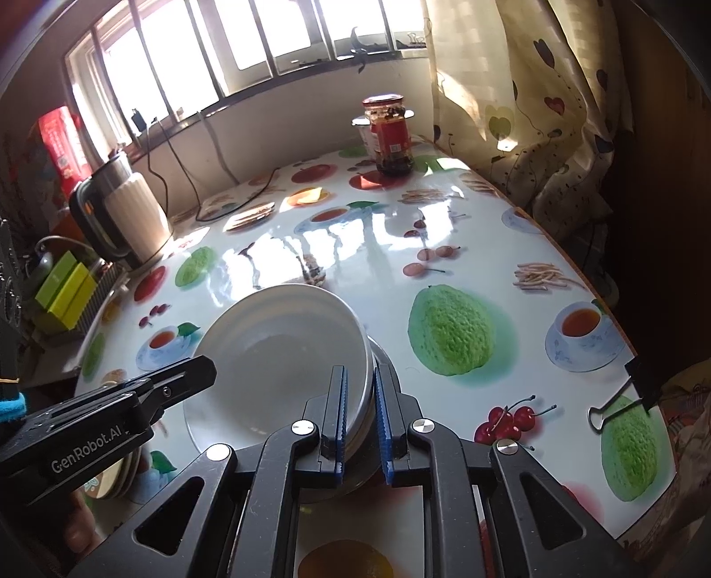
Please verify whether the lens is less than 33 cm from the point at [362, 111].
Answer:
No
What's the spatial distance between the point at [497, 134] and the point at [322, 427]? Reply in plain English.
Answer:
Around 56 cm.
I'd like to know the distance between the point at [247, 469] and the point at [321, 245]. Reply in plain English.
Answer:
It's about 29 cm.
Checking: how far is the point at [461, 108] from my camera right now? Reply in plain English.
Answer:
About 43 cm.
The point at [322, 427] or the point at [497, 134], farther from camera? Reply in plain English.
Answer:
The more distant is the point at [497, 134].
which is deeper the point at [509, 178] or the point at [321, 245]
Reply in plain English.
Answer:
It would be the point at [509, 178].
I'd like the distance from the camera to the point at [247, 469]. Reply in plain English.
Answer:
6 cm or so.
